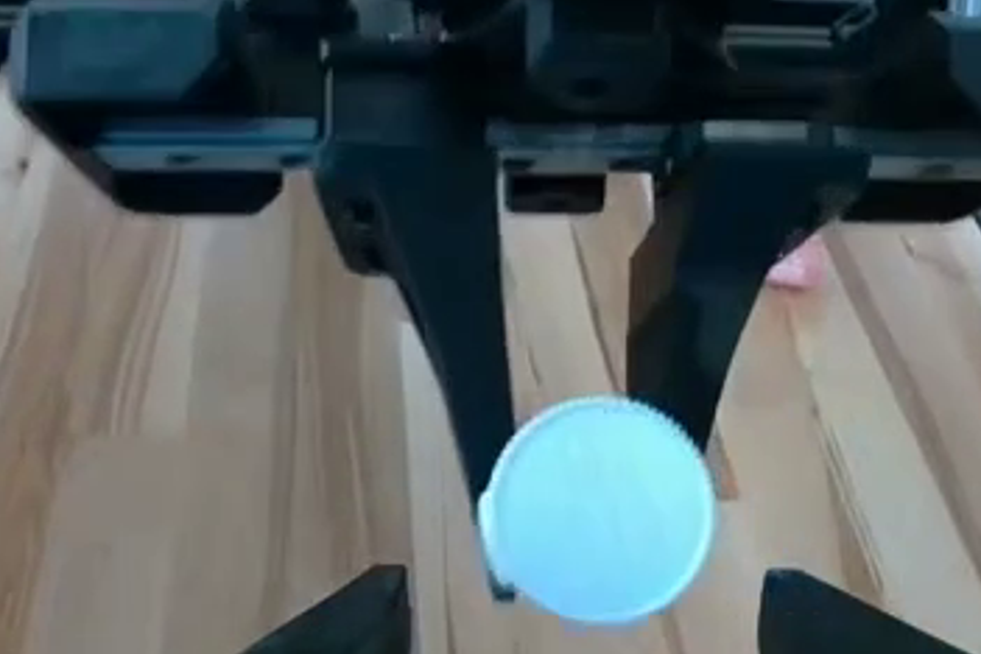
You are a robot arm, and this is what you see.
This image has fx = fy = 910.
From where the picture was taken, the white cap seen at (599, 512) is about 0.11 m away.
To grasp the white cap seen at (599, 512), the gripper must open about 0.03 m.
